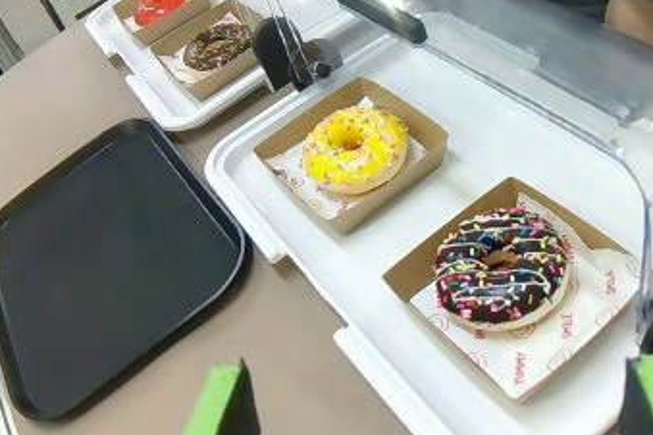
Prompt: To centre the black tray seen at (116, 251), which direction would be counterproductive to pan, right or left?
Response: right

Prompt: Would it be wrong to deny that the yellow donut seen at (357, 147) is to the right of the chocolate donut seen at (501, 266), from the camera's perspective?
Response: no

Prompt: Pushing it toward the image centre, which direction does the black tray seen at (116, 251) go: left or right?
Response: right

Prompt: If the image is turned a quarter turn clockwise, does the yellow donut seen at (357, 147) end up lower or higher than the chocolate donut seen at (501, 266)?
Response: higher

